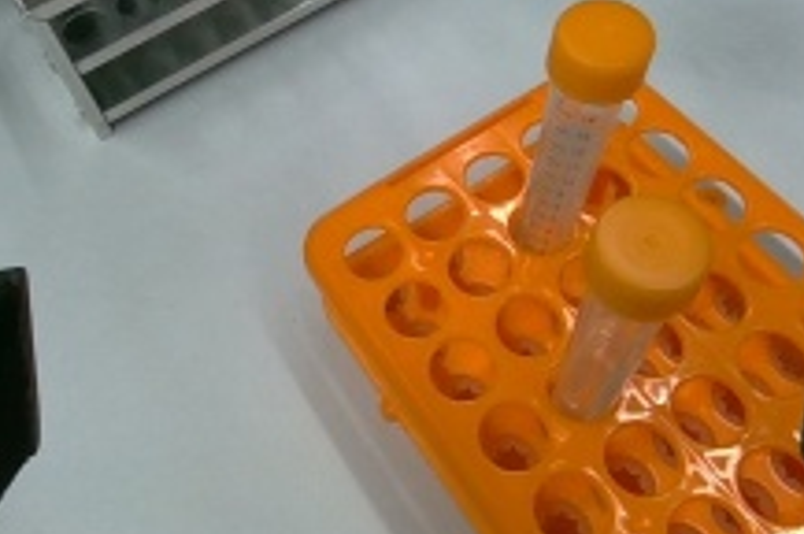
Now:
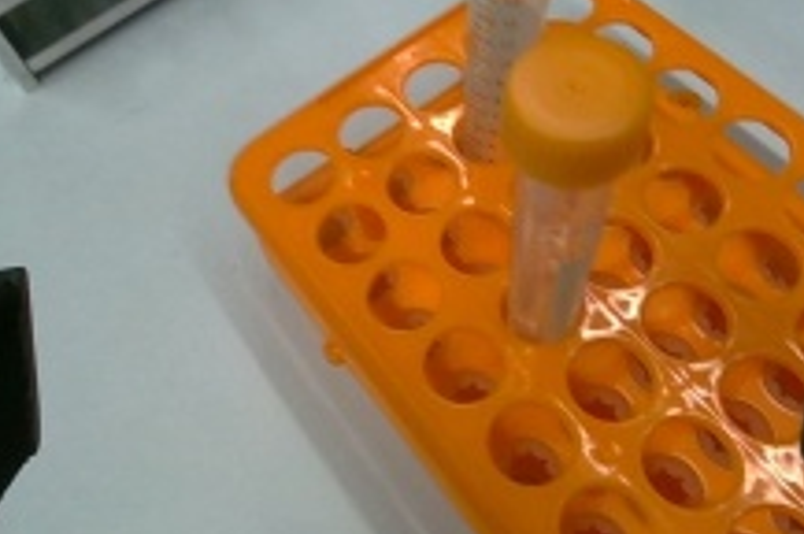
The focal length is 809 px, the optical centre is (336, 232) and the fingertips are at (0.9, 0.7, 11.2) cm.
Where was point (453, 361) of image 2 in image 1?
[497, 426]
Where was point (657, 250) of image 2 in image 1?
[686, 344]
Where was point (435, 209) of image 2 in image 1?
[490, 290]
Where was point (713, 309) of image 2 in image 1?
[731, 397]
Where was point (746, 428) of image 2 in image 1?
[756, 506]
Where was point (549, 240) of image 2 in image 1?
[600, 336]
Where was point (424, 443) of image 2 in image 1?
[475, 503]
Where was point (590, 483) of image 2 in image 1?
out of view
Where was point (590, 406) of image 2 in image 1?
[621, 477]
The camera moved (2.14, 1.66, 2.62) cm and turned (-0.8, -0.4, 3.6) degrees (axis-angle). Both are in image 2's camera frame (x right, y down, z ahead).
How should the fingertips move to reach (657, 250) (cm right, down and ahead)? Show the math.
Match in image 1: (686, 344)
Lens distortion: small
With the camera's turn undone = (686, 344) rotated by (0.8, 0.4, -3.6) degrees = (698, 310)
Disparity in y = 310 − 250 = 60 px
Pixels from centre = 310 − 232 = 78 px
Depth = (focal length × move down − pixels from centre × move ahead) / disparity = (809 × 1.66 − 78 × 2.62) / 60 = (1342.94 − 204.36) / 60 = 1138.58 / 60 = 19.0 cm
Right of the camera = (x − centre x) × depth / focal length = (657 − 336) × 19.0 / 809 = 7.5 cm
Down from the camera = (y − centre y) × depth / focal length = (250 − 232) × 19.0 / 809 = 0.4 cm
From the fingertips = (right, down, depth) − fingertips = (7.5, 0.4, 19.0) − (0.9, 0.7, 11.2) = (6.6, -0.3, 7.8) cm
Would the fingertips close on that exact spot? no
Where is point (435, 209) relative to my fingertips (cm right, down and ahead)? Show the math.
Match in image 1: (490, 290)
Lens distortion: small
With the camera's turn undone = (490, 290) rotated by (0.8, 0.4, -3.6) degrees = (499, 269)
Disparity in x = 499 − 435 = 64 px
Pixels from centre = 499 − 336 = 163 px
Depth = (focal length × move right − pixels from centre × move ahead) / disparity = (809 × 2.14 − 163 × 2.62) / 64 = (1731.26 − 427.06) / 64 = 1304.2 / 64 = 20.4 cm
Right of the camera = (x − centre x) × depth / focal length = (435 − 336) × 20.4 / 809 = 2.5 cm
Down from the camera = (y − centre y) × depth / focal length = (209 − 232) × 20.4 / 809 = -0.6 cm
From the fingertips = (right, down, depth) − fingertips = (2.5, -0.6, 20.4) − (0.9, 0.7, 11.2) = (1.6, -1.3, 9.2) cm
Would the fingertips close on that exact spot? no
